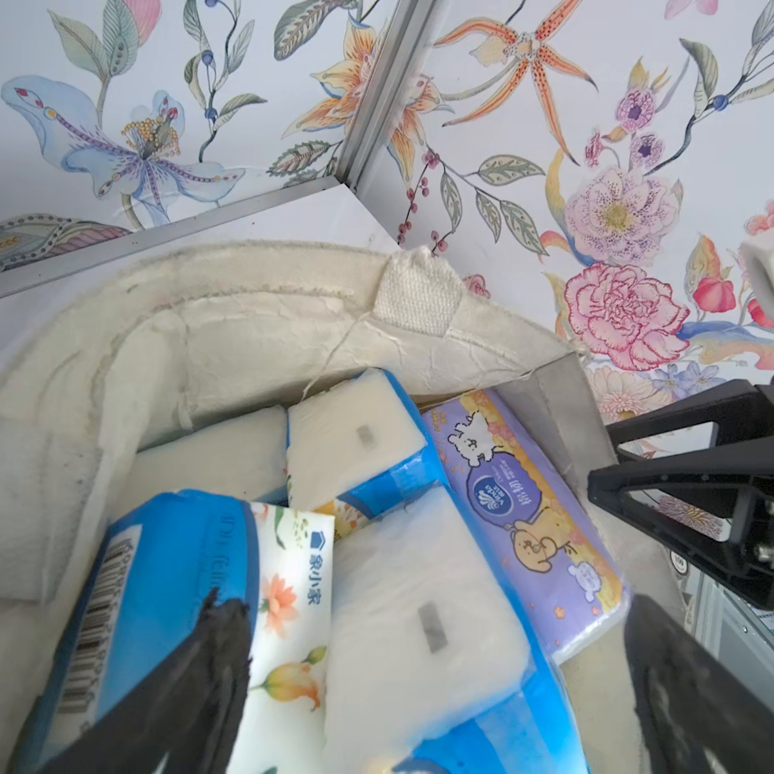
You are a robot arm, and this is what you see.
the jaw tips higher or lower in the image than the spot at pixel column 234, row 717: Higher
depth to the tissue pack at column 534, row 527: 20.9 cm
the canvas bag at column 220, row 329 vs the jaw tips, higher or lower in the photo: Higher
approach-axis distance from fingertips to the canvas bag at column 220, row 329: 11.8 cm
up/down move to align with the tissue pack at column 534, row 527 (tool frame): Down: 6.6 cm
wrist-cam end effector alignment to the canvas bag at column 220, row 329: Left: 9.7 cm, up: 1.9 cm
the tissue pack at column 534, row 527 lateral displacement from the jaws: Right: 4.5 cm
